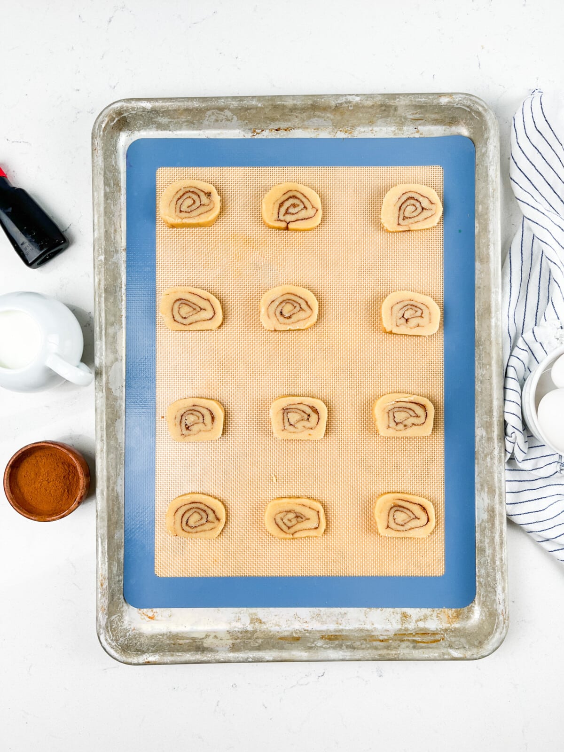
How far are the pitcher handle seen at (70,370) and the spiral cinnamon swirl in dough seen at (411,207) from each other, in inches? Straight line: 12.1 in.
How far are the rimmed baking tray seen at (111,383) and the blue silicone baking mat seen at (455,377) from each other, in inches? Straight line: 11.5 in.
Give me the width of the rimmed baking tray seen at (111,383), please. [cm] Just about 33.9 cm.
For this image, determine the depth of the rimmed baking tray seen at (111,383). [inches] About 21.6 in from the camera.
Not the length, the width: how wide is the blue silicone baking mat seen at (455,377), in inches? It's about 11.5 in across.
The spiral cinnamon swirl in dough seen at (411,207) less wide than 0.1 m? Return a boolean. True
